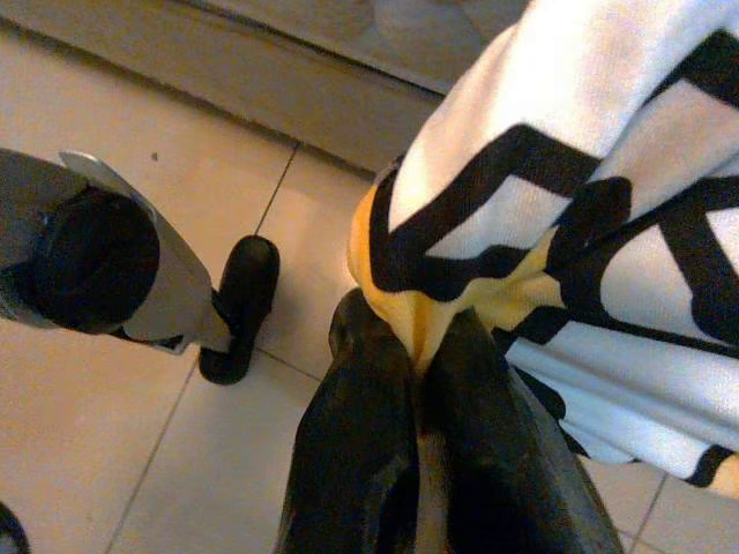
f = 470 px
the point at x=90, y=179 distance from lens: 10 inches
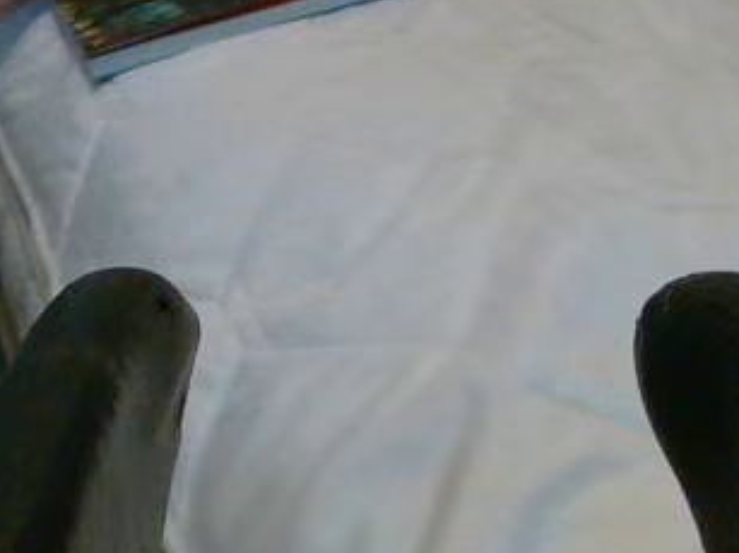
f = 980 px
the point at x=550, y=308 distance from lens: 13 inches
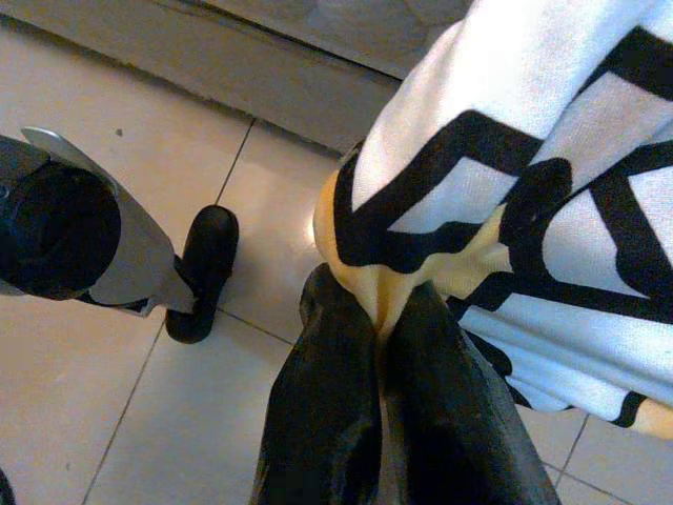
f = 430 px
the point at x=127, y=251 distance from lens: 12 inches
